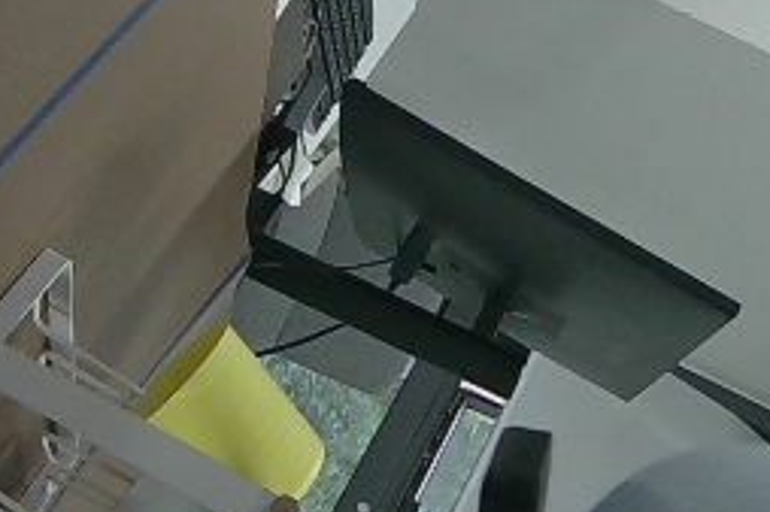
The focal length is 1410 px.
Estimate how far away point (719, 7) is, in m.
2.40
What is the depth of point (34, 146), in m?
0.62
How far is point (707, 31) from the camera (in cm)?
238.0
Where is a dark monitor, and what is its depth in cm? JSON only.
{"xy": [553, 283], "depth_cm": 110.7}
